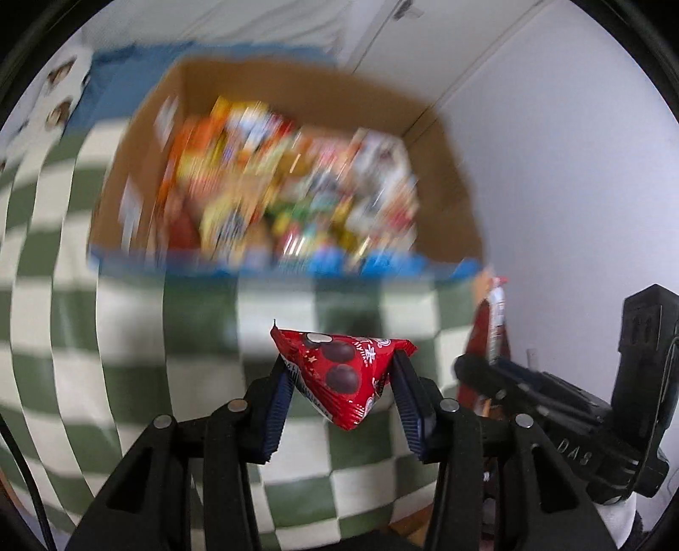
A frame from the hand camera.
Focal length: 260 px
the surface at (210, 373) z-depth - 202 millimeters
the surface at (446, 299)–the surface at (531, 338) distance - 1509 millimeters
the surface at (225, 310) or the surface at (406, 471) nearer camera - the surface at (225, 310)
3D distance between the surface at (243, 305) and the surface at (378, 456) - 222 millimeters
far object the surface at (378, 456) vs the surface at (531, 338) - the surface at (531, 338)
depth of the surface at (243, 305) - 225 millimeters
